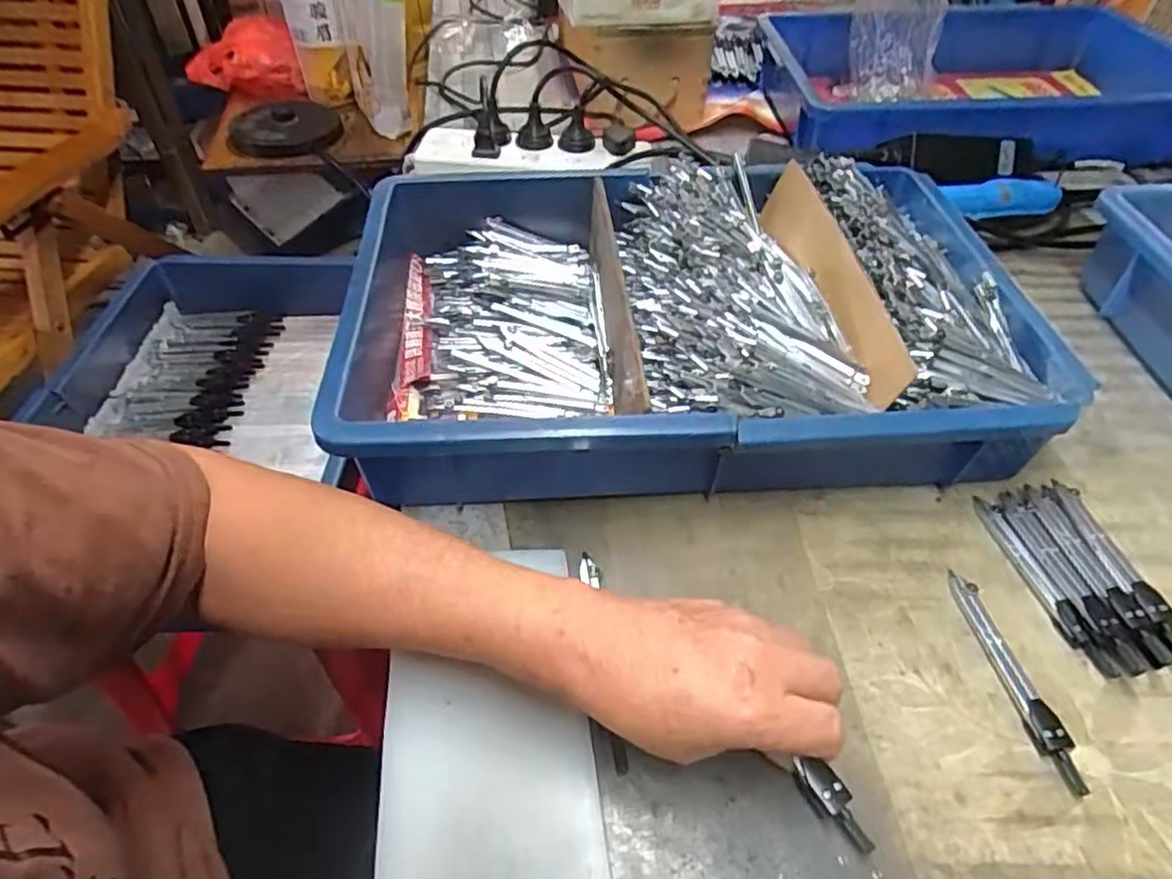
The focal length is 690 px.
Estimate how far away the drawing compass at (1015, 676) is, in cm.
34.8
